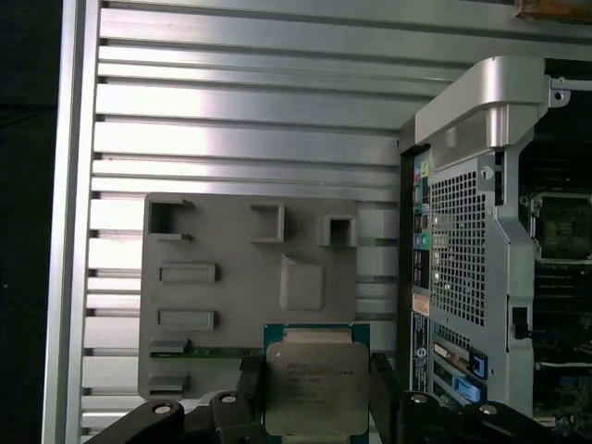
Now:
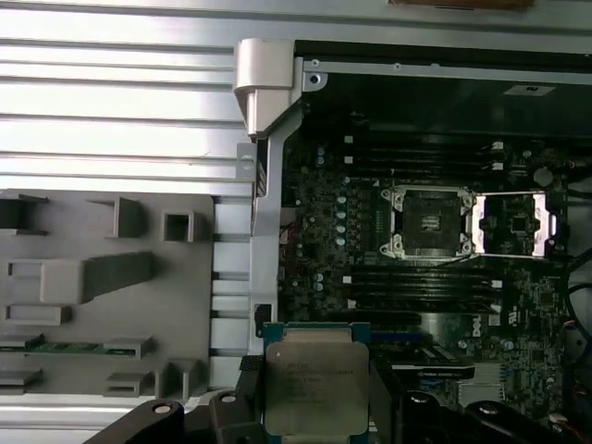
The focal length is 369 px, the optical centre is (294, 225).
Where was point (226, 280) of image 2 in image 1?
[368, 283]
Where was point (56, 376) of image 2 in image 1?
[203, 381]
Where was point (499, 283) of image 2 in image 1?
out of view
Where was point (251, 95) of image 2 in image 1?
[495, 109]
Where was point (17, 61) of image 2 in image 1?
[159, 64]
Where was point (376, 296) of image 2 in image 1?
hidden
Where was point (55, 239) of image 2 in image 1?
[203, 243]
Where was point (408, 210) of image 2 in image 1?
[545, 216]
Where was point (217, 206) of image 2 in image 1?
[359, 211]
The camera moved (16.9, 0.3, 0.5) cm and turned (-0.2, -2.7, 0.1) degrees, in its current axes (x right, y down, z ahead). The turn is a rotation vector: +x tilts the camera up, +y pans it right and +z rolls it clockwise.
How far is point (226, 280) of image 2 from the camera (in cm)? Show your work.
In image 1: (368, 283)
Lens distortion: small
With the camera's turn undone = (368, 283) rotated by (0.2, 2.7, -0.1) degrees = (386, 282)
Parallax in x = 386 − 226 = 160 px
Pixels from centre = 386 − 294 = 92 px
Depth = (focal length × move right − pixels from centre × move ahead) ÷ parallax = (369 × 16.9 − 92 × 0.5) ÷ 160 = (6236.1 − 46) ÷ 160 = 6190.1 ÷ 160 = 38.7 cm
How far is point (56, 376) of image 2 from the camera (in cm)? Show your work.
In image 1: (203, 381)
Lens distortion: small
With the camera's turn undone = (203, 381) rotated by (0.2, 2.7, -0.1) degrees = (222, 378)
Parallax in x = 222 − 56 = 166 px
Pixels from centre = 222 − 294 = -72 px
Depth = (focal length × move right − pixels from centre × move ahead) ÷ parallax = (369 × 16.9 − (-72) × 0.5) ÷ 166 = (6236.1 − (-36)) ÷ 166 = 6272.1 ÷ 166 = 37.8 cm
